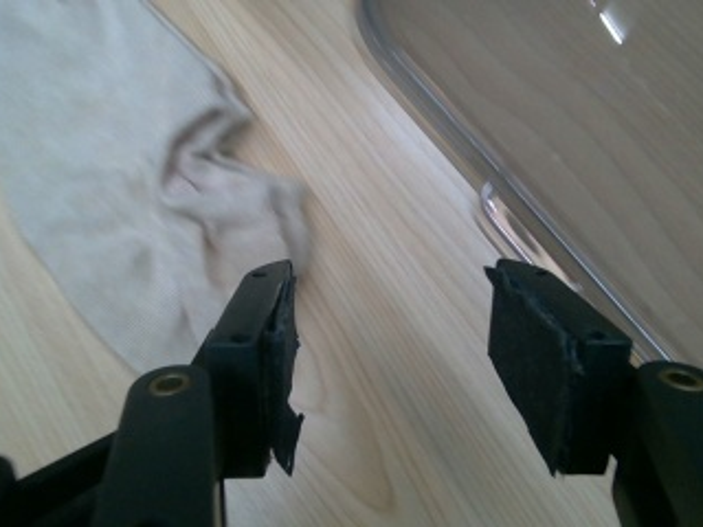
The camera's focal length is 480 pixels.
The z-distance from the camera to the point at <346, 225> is 16 centimeters.
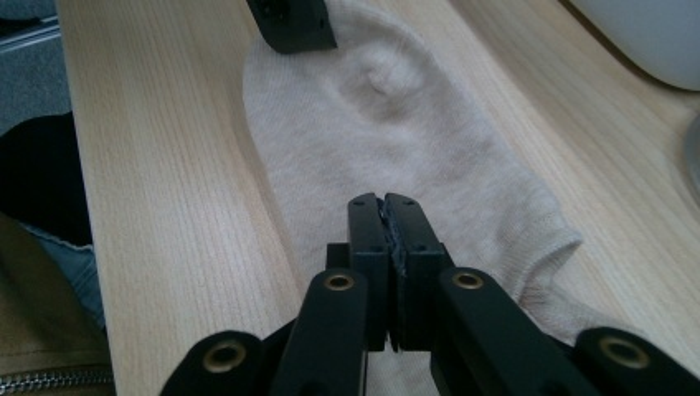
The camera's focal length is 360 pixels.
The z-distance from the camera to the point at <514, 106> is 15 centimeters.
